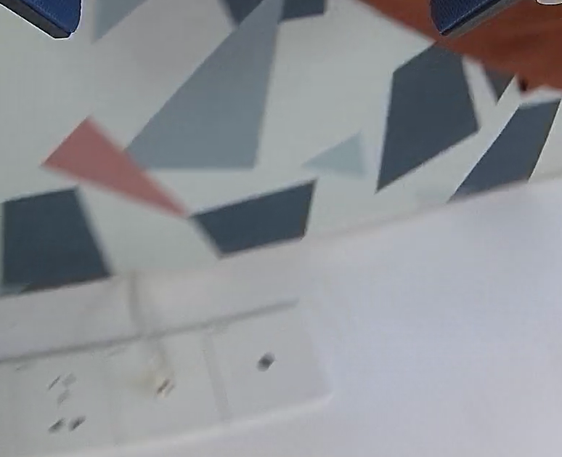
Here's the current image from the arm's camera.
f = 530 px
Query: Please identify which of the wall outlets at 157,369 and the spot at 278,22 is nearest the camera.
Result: The spot at 278,22.
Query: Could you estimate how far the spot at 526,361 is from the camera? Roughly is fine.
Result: ~0.45 m.
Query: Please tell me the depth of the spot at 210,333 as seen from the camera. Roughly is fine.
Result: ~0.45 m.
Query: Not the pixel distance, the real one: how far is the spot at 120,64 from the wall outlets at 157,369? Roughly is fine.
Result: ~0.25 m.
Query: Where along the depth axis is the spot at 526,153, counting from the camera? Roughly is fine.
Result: ~0.52 m.
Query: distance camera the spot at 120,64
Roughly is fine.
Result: ~0.31 m.
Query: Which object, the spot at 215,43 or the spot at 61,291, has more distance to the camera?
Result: The spot at 61,291.
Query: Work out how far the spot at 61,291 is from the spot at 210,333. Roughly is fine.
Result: ~0.14 m.
